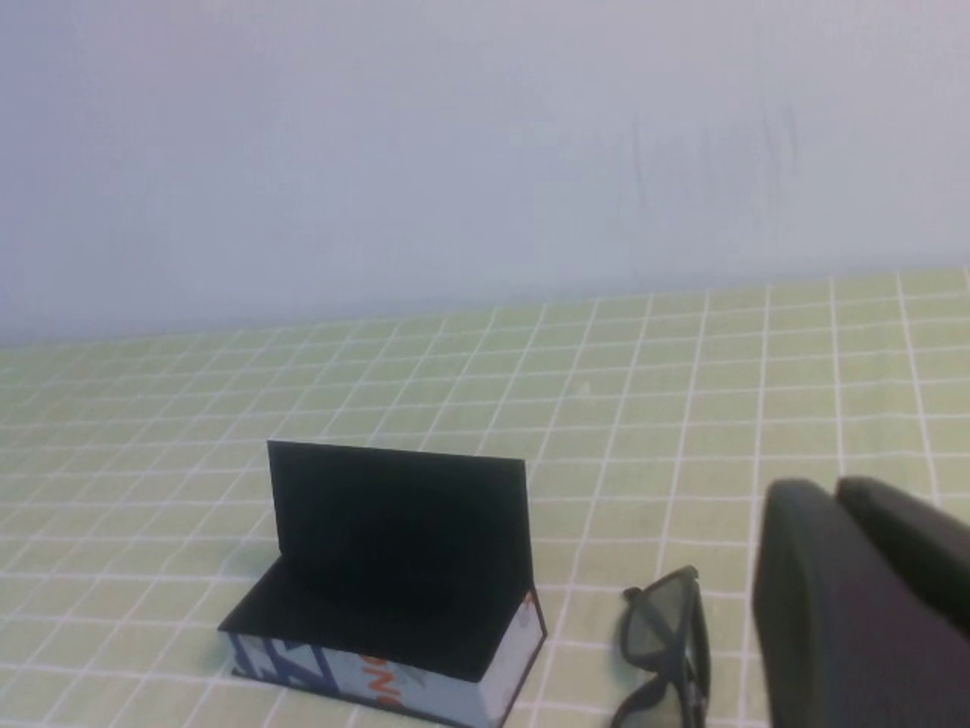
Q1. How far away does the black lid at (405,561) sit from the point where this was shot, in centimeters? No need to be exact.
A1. About 50 cm.

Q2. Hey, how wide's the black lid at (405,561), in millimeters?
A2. About 104 mm.

